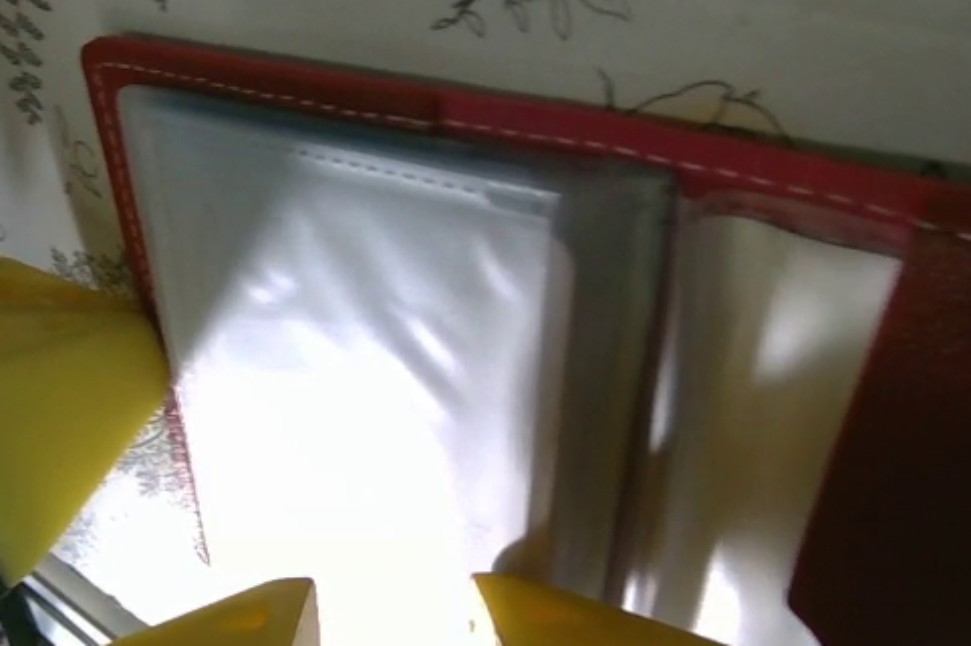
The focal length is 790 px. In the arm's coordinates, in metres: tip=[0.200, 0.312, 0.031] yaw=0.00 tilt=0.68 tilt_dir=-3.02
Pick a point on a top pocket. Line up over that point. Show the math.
Top pocket: pixel (359, 355)
Spot straight below the gripper: (433, 572)
Gap right in the picture ~ -0.009 m
Gap up in the picture ~ 0.030 m
Picture right, in the arm's axes = (cos(yaw), sin(yaw)) = (cos(0.00), sin(0.00)) = (1.000, 0.000)
Picture up, in the arm's axes = (-sin(yaw), cos(yaw)) = (0.000, 1.000)
Move = gap right * picture right + gap up * picture up = -0.009 * (1.000, 0.000) + 0.030 * (0.000, 1.000) = (-0.009, 0.030) m
New position = tip + move = (0.200, 0.312) + (-0.009, 0.030) = (0.191, 0.342) m
Distance to move = sqrt((-0.009)**2 + 0.030**2) = 0.031 m
Lined up before the move (within 0.02 m)? 0.031 >= 0.02, so no
